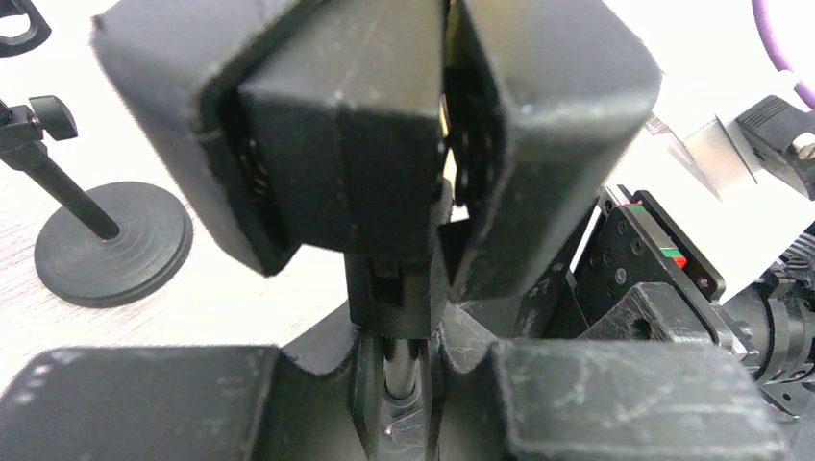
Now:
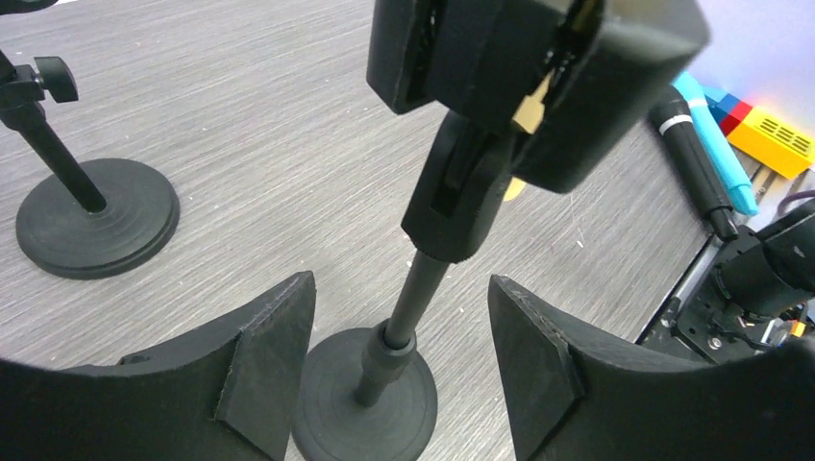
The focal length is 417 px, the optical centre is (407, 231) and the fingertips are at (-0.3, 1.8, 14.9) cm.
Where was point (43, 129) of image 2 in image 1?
[47, 166]
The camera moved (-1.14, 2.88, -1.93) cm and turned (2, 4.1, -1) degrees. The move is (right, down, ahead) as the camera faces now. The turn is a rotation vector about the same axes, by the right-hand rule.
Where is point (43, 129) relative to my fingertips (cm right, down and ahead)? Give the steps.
Same point in image 1: (47, 166)
Lens distortion: small
With the camera's turn undone = (47, 166) rotated by (-2, -4.1, 1) degrees = (-5, 170)
Shift in x = -5 - 43 = -48 px
Pixels from centre = -5 - 407 = -412 px
Depth = (focal length × move right - pixels from centre × move ahead) / shift = (417 × (-1.14) - (-412) × (-1.93)) / (-48) = (-475.38 - 795.16) / (-48) = -1270.54 / (-48) = 26.5 cm
Right of the camera ≈ -23.5 cm
Down from the camera ≈ -6.6 cm
From the fingertips = (right, down, depth) - fingertips = (-23.5, -6.6, 26.5) - (-0.3, 1.8, 14.9) = (-23.2, -8.4, 11.6) cm
Would the fingertips close on that exact spot? no
